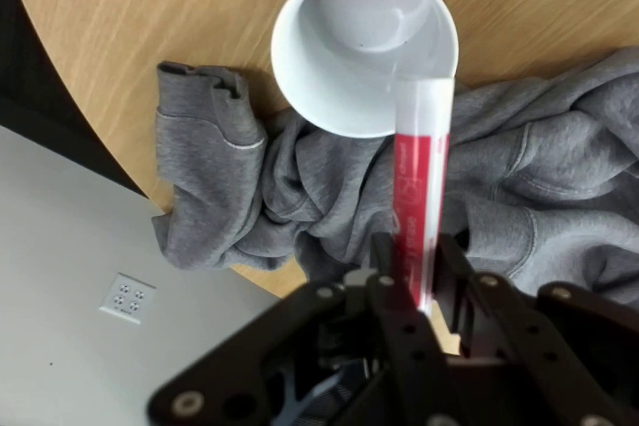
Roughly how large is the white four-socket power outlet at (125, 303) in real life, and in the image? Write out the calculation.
True span ≈ 12.7 cm
Edges: (119, 317), (137, 279)
Apparent span = √((137 − 119)² + (317 − 279)²) = 42 px
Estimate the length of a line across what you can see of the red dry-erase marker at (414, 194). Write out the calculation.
True span ≈ 1.7 cm
Edges: (392, 192), (443, 197)
Apparent span = √((443 − 392)² + (197 − 192)²) = 51 px
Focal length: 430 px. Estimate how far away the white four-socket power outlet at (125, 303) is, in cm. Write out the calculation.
Distance = focal length × true span / apparent span = 430 × 12.7 / 42 = 130.0 cm
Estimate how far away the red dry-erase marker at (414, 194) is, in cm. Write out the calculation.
Distance = focal length × true span / apparent span = 430 × 1.7 / 51 = 14.3 cm
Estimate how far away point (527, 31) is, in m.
0.283
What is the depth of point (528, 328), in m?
0.098
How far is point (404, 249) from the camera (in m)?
0.156
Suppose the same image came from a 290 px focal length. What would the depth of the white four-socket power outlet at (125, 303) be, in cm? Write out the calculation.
Distance = focal length × true span / apparent span = 290 × 12.7 / 42 = 87.7 cm
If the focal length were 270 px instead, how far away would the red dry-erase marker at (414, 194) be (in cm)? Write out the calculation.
Distance = focal length × true span / apparent span = 270 × 1.7 / 51 = 9.0 cm
